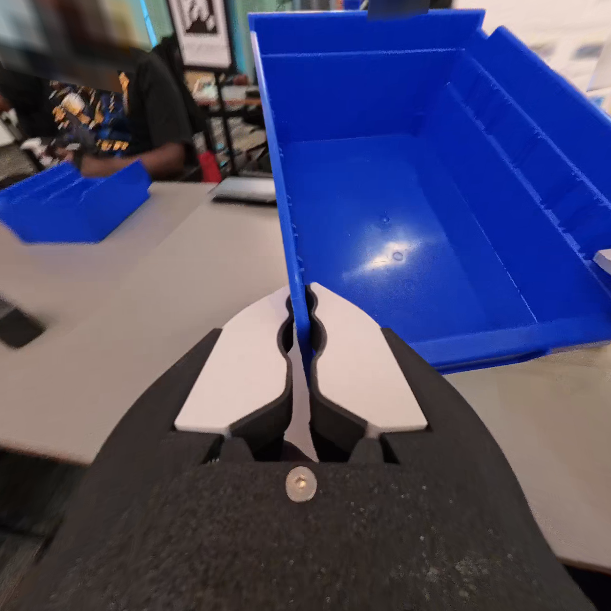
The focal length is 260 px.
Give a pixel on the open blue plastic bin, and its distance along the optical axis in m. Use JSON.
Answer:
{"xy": [413, 238], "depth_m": 0.240}

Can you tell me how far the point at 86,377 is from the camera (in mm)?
326

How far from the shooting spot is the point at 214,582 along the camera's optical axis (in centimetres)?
3.8

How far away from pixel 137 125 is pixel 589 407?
4.531ft

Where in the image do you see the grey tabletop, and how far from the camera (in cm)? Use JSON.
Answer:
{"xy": [141, 297], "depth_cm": 42.8}

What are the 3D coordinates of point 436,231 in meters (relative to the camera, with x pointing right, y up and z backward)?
(0.124, 0.070, -0.244)

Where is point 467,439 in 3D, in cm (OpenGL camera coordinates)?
(3.8, -3.1, -6.0)

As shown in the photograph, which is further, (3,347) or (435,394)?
(3,347)

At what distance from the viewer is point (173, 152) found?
0.989m

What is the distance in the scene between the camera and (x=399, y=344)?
8.8 cm

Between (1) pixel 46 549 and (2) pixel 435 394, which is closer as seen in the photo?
(2) pixel 435 394

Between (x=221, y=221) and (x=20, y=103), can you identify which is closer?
(x=221, y=221)

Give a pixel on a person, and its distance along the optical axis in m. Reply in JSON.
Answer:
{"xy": [108, 108], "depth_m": 0.902}

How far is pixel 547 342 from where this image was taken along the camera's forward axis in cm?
14.0

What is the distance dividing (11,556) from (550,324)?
51.50 inches

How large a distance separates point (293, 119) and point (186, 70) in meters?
0.977

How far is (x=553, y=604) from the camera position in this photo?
0.038 m

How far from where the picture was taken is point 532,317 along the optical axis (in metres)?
0.208

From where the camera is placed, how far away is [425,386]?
73mm

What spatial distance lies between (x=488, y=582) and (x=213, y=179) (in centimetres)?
278.3
